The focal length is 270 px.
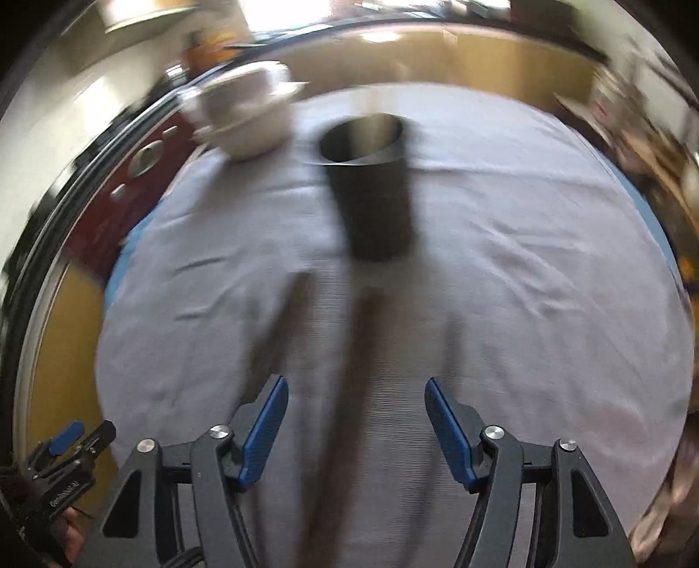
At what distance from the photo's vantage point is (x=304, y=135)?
0.374m

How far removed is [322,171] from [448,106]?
38.1 centimetres

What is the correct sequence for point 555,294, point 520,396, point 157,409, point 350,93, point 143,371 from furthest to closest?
point 350,93
point 143,371
point 157,409
point 555,294
point 520,396

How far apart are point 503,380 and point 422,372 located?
0.060 meters

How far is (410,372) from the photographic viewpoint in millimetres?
181

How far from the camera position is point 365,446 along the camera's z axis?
0.164m

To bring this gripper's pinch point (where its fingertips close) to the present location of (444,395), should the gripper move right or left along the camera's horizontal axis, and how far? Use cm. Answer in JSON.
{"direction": "right", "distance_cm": 3.5}

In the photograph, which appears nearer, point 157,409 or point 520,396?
point 520,396

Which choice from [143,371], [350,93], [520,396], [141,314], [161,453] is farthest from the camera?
[350,93]

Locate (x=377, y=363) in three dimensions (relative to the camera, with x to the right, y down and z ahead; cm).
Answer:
(1.7, 4.0, 18.8)

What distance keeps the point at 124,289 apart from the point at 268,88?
1.247 ft

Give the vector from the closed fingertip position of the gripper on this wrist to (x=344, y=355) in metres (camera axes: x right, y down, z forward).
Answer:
(-0.008, -0.001, 0.066)

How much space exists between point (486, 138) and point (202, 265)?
1.349 feet

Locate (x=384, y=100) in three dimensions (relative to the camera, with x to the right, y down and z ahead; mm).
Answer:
(57, -395, 397)

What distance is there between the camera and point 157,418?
0.202m

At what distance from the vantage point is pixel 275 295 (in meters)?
0.234

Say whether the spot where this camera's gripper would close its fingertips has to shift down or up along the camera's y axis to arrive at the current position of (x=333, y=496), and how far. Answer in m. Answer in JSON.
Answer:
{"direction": "down", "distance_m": 0.092}

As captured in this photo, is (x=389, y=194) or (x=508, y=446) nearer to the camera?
(x=508, y=446)

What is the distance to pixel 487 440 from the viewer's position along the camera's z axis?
0.070 m

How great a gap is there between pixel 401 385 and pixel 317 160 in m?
0.159

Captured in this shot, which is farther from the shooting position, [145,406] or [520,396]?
[145,406]

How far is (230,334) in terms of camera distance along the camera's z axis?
22.6 cm

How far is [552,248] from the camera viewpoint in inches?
7.75

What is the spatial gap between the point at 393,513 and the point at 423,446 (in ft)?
0.171

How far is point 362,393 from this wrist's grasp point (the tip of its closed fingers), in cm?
5.7

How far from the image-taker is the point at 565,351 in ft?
0.518

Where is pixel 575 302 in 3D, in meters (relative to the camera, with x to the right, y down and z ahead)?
(0.188, -0.005, 0.171)
